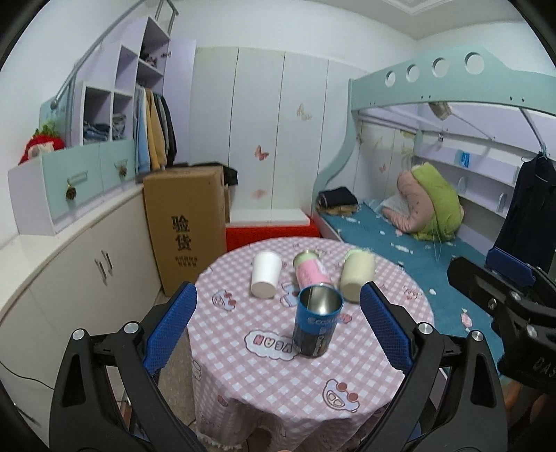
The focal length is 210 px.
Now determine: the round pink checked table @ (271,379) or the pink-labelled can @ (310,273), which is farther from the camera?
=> The pink-labelled can
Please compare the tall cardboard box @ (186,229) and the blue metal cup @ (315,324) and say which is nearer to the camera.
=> The blue metal cup
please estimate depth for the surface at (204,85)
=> About 1438 mm
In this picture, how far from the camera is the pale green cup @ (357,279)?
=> About 409 mm
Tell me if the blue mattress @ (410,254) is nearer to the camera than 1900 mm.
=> Yep
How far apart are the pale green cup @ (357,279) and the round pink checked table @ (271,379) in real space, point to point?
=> About 258 mm
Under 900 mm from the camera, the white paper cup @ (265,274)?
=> Yep
